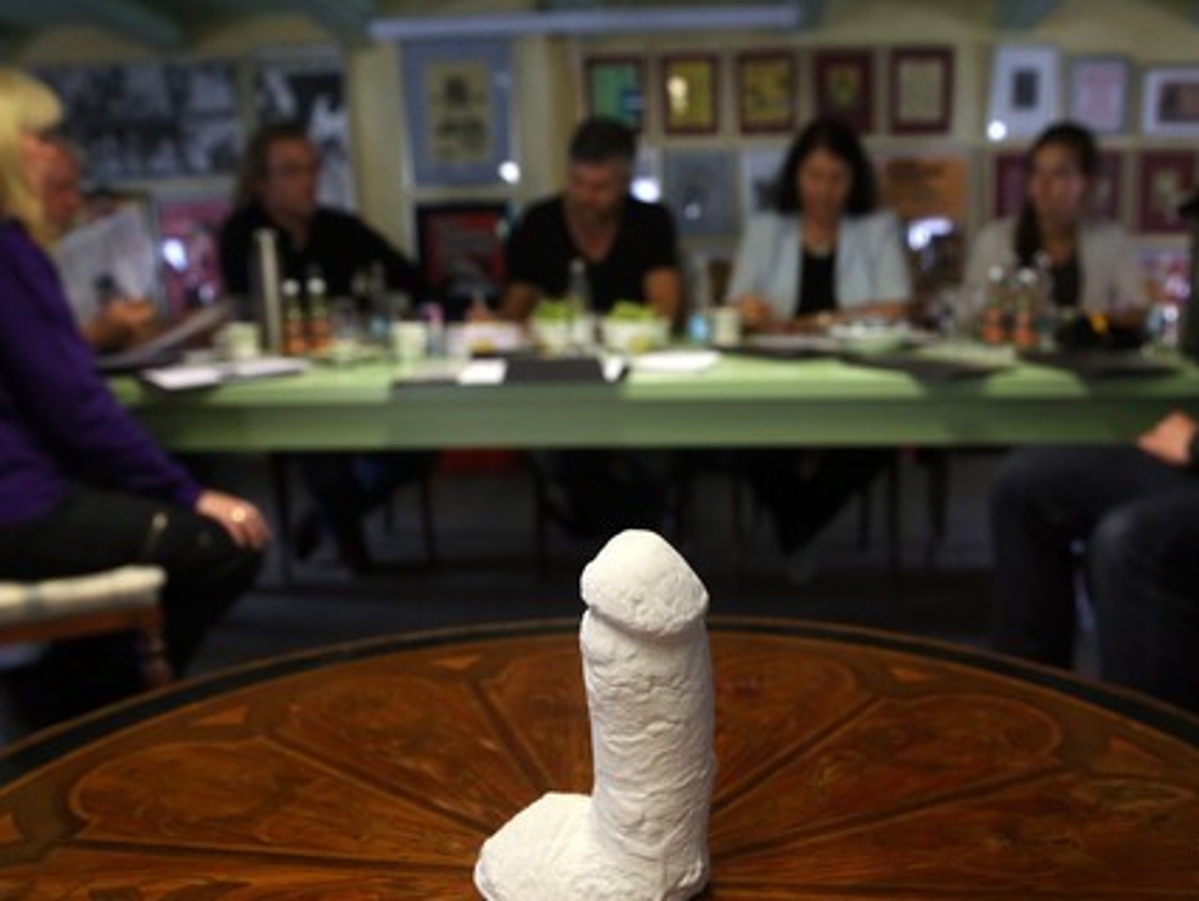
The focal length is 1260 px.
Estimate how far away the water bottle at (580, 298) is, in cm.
309.8
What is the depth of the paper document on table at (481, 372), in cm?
271.5
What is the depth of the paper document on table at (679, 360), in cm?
276.8
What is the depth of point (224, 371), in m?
2.74
